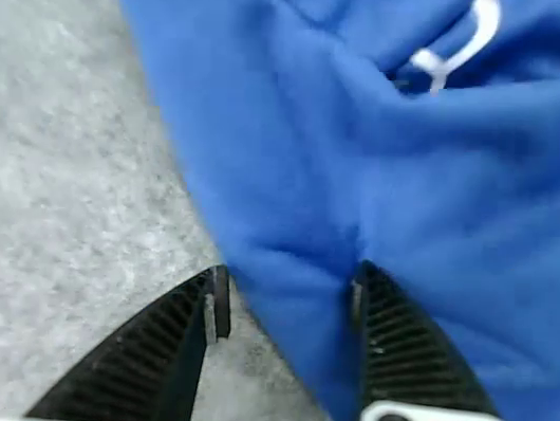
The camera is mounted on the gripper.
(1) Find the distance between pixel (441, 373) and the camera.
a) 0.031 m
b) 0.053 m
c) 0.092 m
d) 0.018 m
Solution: c
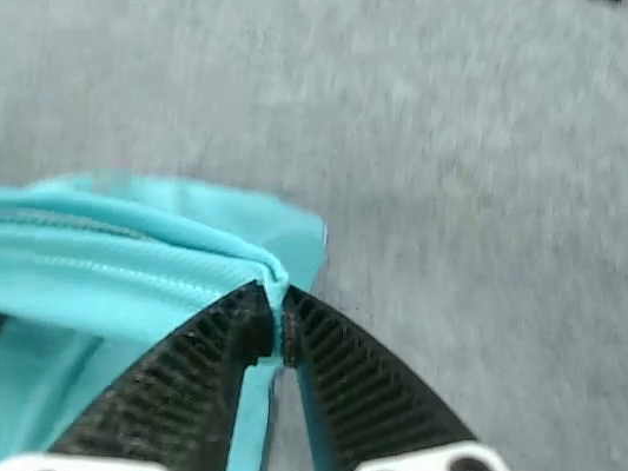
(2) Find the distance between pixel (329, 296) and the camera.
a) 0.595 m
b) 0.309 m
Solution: b
